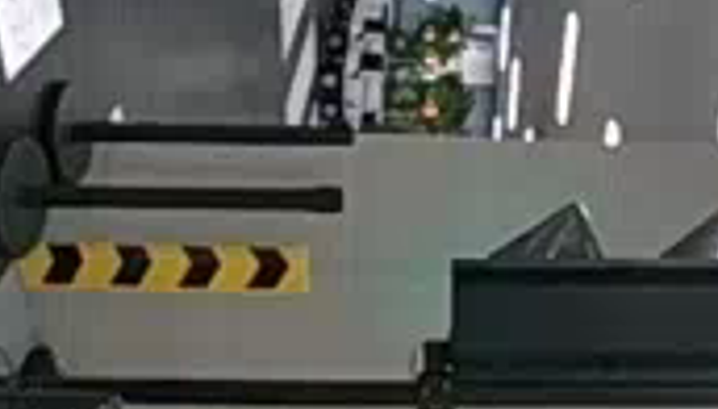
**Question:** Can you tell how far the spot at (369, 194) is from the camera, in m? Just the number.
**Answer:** 2.91

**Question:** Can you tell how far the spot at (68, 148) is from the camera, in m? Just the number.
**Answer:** 2.85

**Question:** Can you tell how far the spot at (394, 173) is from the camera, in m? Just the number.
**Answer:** 3.01

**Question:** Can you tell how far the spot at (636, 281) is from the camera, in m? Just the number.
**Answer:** 1.76

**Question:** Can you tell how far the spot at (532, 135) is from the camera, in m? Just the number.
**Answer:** 10.96

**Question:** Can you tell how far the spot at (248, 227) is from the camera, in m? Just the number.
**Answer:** 2.72

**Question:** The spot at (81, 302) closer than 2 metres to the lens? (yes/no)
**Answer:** No

